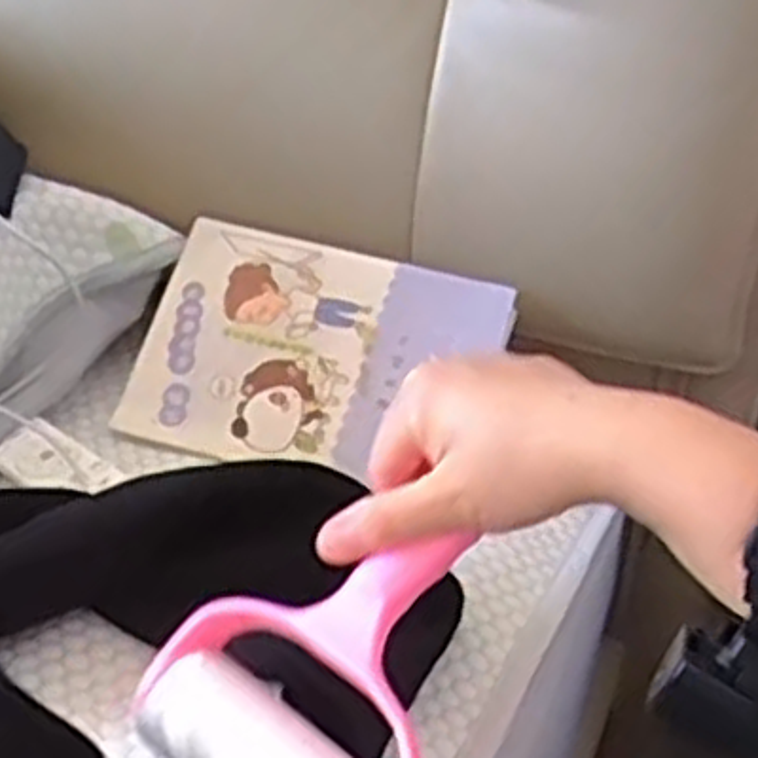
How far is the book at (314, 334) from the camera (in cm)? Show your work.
Opposite edges: (171, 272), (504, 347)
Actual span: about 19.6 cm
Apparent span = sqrt((504 - 171)^2 + (347 - 272)^2) = 341 px
Focal length: about 1210 px
Depth = focal length * actual span / apparent span = 1210 * 19.6 / 341 = 69.5 cm
